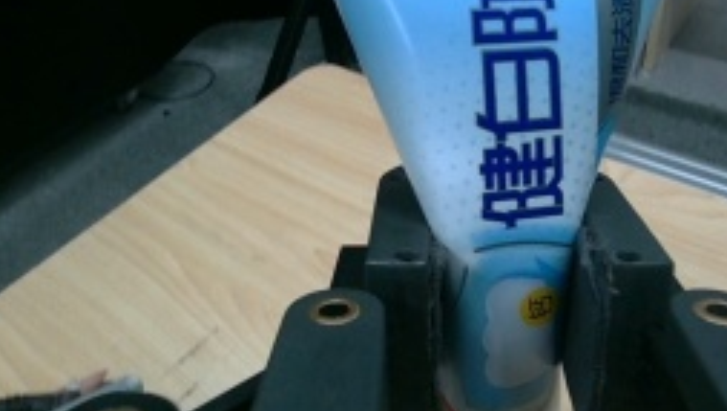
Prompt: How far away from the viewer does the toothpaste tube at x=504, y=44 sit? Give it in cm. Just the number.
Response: 7.4

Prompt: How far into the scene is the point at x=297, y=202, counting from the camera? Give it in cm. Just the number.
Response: 46.6

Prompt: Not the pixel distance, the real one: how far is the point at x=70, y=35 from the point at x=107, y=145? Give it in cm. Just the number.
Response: 31.4

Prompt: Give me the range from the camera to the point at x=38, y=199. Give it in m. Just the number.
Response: 1.523

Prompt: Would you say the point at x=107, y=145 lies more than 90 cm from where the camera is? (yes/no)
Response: yes

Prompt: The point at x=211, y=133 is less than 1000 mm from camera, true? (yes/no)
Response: no

